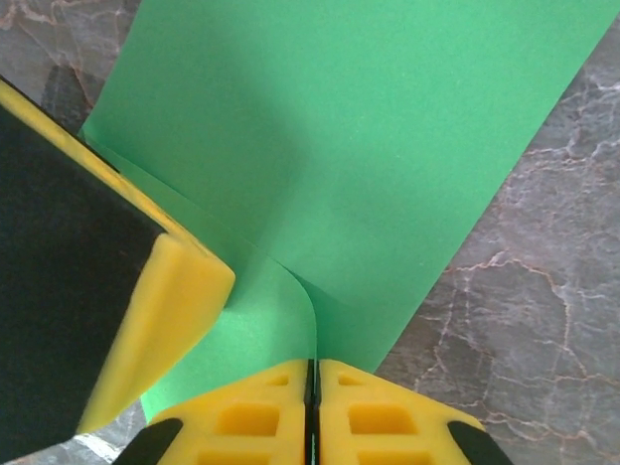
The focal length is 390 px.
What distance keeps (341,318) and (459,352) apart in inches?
1.12

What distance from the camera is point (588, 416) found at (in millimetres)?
85

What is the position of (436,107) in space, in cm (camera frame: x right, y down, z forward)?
(2.8, -2.7, 8.4)

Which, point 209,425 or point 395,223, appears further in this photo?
point 395,223

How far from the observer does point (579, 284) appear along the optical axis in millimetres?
83

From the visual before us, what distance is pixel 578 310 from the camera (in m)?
0.08

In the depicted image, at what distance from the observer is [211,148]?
0.10 metres

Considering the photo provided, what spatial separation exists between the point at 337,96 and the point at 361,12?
0.74 inches

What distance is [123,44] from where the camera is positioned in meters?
0.10

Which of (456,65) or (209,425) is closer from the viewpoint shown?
(209,425)

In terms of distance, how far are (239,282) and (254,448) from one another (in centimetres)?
4.5

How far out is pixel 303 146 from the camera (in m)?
0.09

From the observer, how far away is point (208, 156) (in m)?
0.10

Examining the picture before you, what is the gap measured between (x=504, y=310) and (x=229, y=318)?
2.55 inches

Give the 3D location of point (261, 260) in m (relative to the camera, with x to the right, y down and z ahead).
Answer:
(-0.012, 0.007, 0.094)

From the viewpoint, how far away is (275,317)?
0.09 m

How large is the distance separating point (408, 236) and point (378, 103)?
31mm

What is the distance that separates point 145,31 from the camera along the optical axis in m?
0.10

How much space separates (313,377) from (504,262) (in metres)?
0.05

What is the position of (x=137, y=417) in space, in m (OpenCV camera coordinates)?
(-0.047, 0.050, 0.105)
